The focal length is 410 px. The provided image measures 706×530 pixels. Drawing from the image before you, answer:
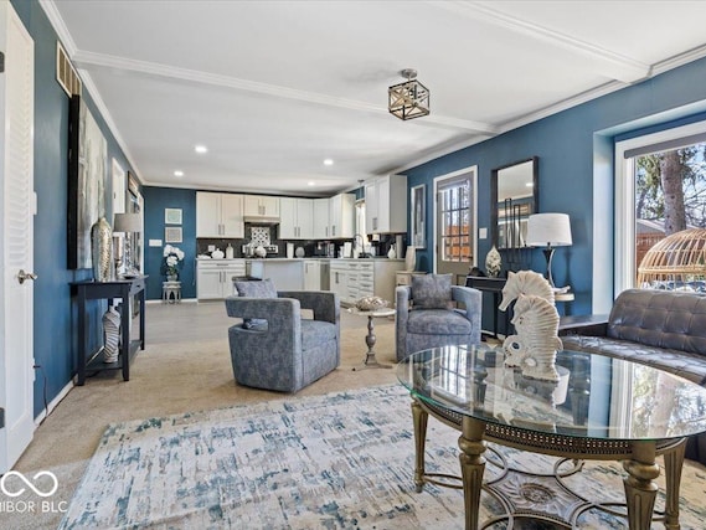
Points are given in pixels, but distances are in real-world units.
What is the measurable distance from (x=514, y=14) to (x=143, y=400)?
3475 mm

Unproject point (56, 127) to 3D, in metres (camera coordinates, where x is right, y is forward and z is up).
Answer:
(-1.96, 2.80, 0.91)

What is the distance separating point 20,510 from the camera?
5.34 feet

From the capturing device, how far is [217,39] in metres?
2.89

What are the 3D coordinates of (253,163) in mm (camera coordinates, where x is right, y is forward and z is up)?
(-1617, 6784, 1664)

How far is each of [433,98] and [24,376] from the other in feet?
12.2

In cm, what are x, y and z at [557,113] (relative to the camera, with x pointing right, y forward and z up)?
(204, 402, 150)

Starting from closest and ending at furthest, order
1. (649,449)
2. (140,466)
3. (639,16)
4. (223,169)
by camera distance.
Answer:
(649,449) < (140,466) < (639,16) < (223,169)

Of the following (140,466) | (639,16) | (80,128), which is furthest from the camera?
(80,128)

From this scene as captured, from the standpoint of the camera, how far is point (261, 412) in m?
2.60

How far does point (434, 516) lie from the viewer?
154 centimetres

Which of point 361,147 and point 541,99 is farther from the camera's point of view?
point 361,147

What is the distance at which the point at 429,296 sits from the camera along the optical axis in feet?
13.5

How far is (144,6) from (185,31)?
0.31m

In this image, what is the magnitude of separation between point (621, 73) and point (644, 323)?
6.26ft

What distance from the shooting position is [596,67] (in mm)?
2994

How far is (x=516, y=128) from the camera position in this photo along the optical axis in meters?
4.54

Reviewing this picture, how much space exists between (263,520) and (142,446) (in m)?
0.98

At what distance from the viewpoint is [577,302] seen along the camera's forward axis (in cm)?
382

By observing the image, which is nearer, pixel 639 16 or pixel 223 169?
pixel 639 16

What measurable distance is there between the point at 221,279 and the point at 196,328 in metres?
3.31

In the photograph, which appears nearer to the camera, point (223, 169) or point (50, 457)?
point (50, 457)

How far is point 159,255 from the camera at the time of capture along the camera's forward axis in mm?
8790
